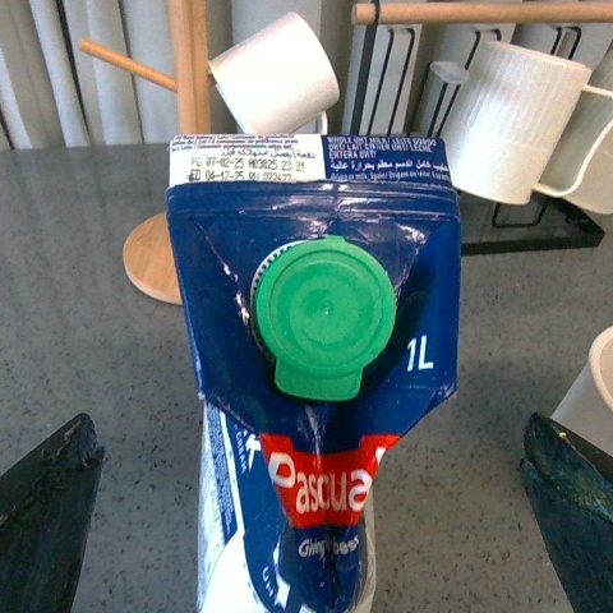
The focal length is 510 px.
will need to grip the cup near (515, 105), how wide is it
Answer in cm.
10.1 cm.
Set the gripper width for the green cap near (325, 300): how wide is it? Answer in cm.
2.8 cm.
Which lies at a shorter distance from the camera: the cup near (515, 105) or the green cap near (325, 300)?
The green cap.
